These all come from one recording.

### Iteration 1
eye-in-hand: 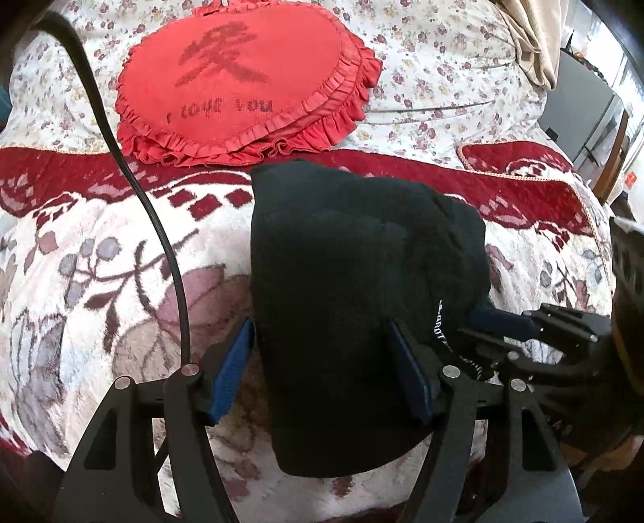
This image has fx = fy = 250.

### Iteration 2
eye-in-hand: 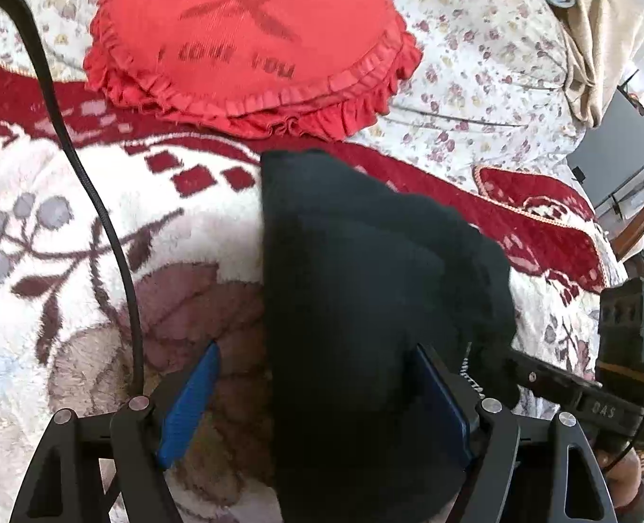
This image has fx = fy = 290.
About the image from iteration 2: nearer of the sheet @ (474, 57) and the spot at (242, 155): spot at (242, 155)
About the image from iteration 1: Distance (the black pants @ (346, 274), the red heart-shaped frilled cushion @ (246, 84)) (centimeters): 26.3
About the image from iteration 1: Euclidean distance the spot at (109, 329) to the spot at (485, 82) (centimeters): 82.8
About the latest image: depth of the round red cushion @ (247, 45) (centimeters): 21.0
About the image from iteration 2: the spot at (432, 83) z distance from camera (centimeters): 41.1
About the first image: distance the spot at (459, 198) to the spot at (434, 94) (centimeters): 30.9
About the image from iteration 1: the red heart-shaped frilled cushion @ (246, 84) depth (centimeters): 23.1
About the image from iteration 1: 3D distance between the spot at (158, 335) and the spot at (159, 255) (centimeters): 6.6
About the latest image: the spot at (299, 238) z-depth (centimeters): 14.8
